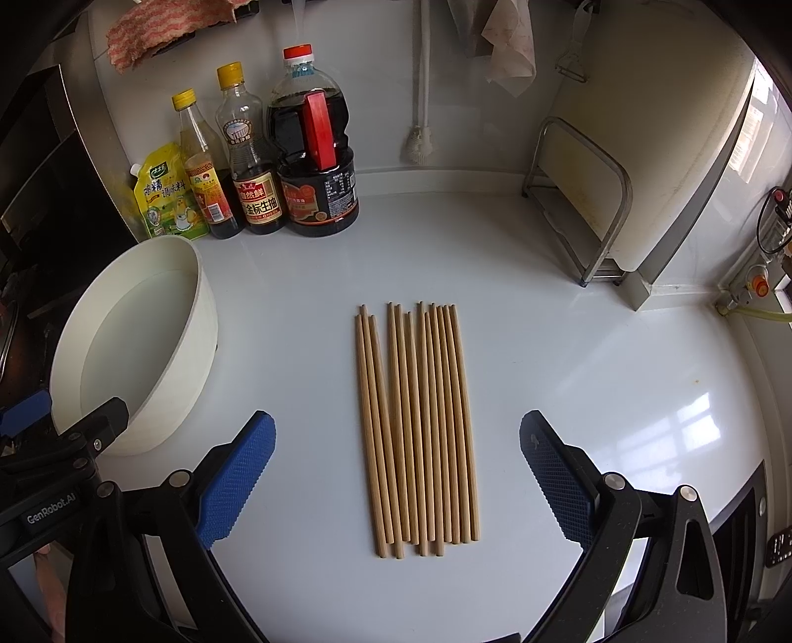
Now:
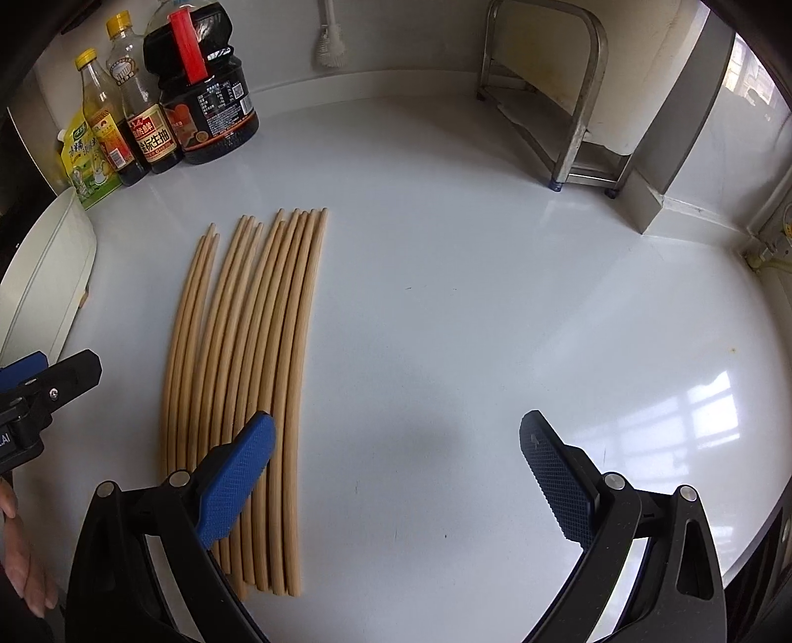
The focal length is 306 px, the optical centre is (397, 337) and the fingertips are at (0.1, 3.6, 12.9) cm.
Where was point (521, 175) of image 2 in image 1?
[559, 275]
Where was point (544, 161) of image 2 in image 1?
[577, 266]
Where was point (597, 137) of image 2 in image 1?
[614, 257]
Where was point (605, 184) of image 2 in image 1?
[614, 278]
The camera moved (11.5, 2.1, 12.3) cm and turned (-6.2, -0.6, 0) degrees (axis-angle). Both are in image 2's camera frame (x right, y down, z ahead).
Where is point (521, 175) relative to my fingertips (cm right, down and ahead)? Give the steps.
Same point in image 1: (559, 275)
Lens distortion: too large to triangulate
Depth by eye ~ 22.3 cm
Right of the camera ~ 10.8 cm
Down from the camera ~ -14.1 cm
Offset = (right, down, depth) - fingertips = (10.8, -14.1, 22.3) - (0.1, 3.6, 12.9) = (10.7, -17.7, 9.4) cm
If I closed now, would that point be between the fingertips? no
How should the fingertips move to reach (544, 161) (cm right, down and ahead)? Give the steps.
Same point in image 1: (577, 266)
Lens distortion: too large to triangulate
Depth by eye ~ 21.4 cm
Right of the camera ~ 13.0 cm
Down from the camera ~ -15.6 cm
Offset = (right, down, depth) - fingertips = (13.0, -15.6, 21.4) - (0.1, 3.6, 12.9) = (12.9, -19.2, 8.5) cm
If I closed now, would that point be between the fingertips? no
